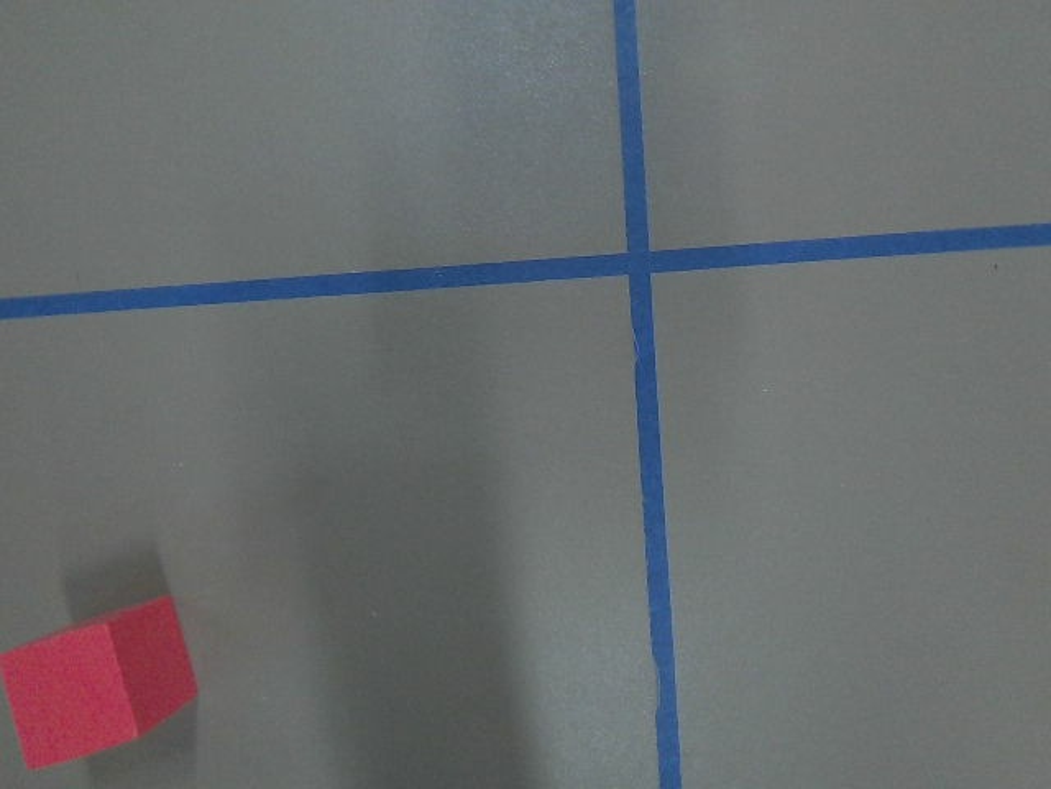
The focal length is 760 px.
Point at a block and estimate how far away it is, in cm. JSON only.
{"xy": [100, 681], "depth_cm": 30.9}
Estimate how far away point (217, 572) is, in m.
0.360
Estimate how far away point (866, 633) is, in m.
0.347
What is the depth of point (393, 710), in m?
0.356
